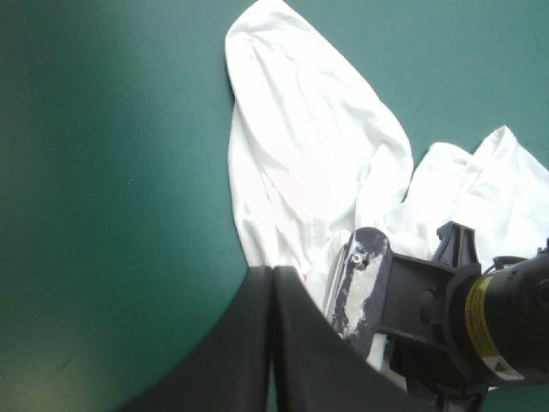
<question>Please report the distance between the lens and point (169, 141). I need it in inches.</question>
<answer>That's 15.4 inches.</answer>
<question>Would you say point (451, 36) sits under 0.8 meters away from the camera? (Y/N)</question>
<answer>Y</answer>
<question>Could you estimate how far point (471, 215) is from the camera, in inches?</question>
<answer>15.5 inches.</answer>
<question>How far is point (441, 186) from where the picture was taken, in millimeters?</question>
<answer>About 399 millimeters.</answer>
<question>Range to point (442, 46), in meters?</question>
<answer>It's about 0.437 meters away.</answer>
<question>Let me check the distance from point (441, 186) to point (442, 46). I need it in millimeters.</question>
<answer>They're about 149 millimeters apart.</answer>
